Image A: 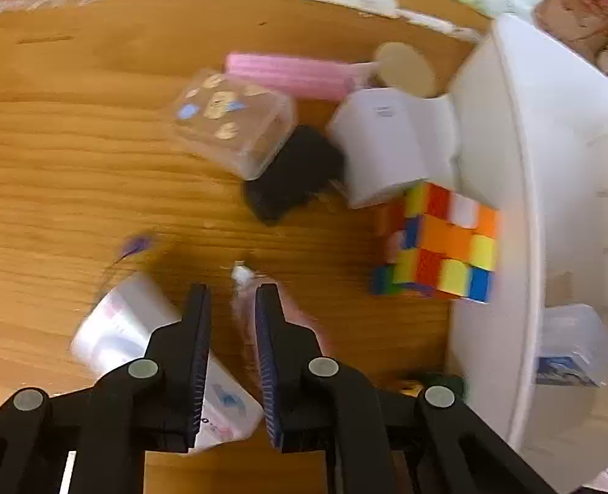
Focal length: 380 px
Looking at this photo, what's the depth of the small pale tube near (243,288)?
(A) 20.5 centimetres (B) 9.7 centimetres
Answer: (A)
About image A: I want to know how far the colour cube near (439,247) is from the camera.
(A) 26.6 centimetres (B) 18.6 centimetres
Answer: (B)
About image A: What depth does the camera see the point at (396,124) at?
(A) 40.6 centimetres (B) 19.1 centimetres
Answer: (B)
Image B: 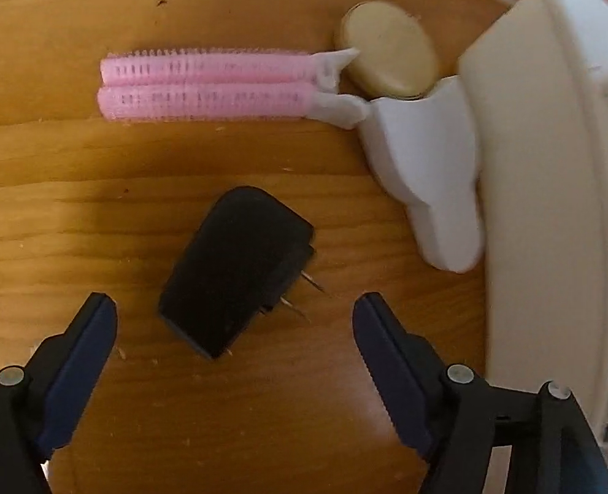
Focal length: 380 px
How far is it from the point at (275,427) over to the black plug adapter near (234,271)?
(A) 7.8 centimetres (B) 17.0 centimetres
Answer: (A)
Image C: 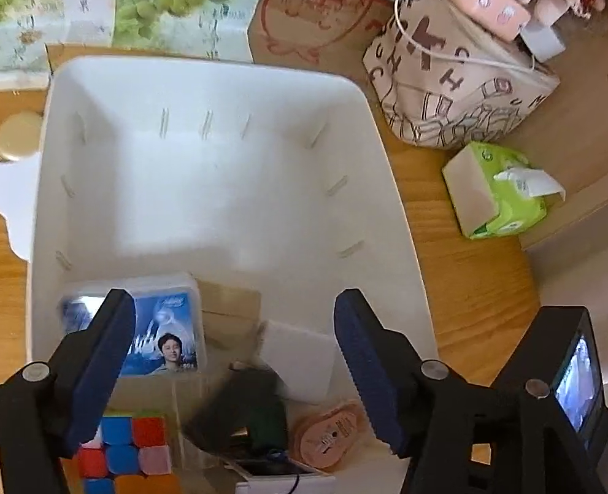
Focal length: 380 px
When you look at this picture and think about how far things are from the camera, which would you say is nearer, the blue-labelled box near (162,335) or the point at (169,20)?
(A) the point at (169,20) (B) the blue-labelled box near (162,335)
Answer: (B)
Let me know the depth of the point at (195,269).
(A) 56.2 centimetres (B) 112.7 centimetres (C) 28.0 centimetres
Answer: (C)
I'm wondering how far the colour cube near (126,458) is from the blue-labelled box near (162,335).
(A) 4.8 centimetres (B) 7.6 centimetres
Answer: (B)
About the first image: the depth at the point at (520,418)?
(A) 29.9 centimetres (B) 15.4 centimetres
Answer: (B)
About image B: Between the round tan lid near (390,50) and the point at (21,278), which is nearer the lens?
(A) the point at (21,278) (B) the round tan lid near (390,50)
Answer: (A)
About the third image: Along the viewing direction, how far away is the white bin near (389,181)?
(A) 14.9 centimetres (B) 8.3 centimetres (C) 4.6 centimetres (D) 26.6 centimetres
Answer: (D)
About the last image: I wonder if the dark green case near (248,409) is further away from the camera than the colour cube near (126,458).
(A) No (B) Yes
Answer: (B)
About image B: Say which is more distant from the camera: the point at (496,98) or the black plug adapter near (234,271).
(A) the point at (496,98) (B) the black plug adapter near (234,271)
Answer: (A)
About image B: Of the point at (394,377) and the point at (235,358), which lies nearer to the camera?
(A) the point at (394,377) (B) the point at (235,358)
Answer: (A)
